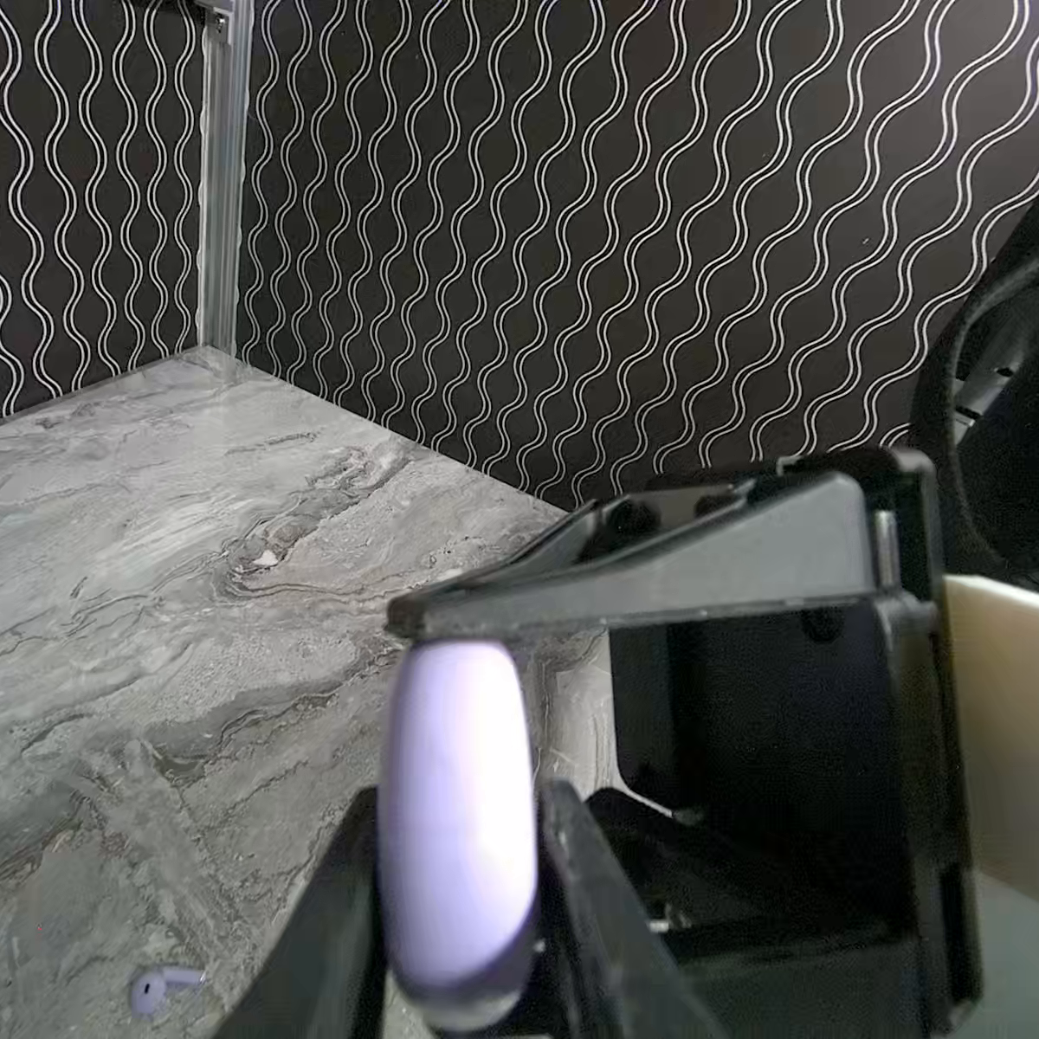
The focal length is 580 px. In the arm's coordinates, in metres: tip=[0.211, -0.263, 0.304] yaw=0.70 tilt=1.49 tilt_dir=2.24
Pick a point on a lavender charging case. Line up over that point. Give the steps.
Lavender charging case: pixel (455, 862)
Where the gripper would land: (465, 822)
Error right in the image ≈ -0.006 m
Error up in the image ≈ -0.015 m
Image right, in the arm's axes = (cos(yaw), sin(yaw)) = (cos(0.70), sin(0.70)) = (0.765, 0.644)
Image up, in the arm's axes = (-sin(yaw), cos(yaw)) = (-0.644, 0.765)
Move = error right * image right + error up * image up = -0.006 * (0.765, 0.644) + (-0.015) * (-0.644, 0.765) = (0.005, -0.015) m
Target = tip + move = (0.211, -0.263) + (0.005, -0.015) = (0.216, -0.278) m
Length of the move = sqrt(0.005^2 + (-0.015)^2) = 0.016 m
Already lined up (within 0.02 m)? 0.016 < 0.02, so yes
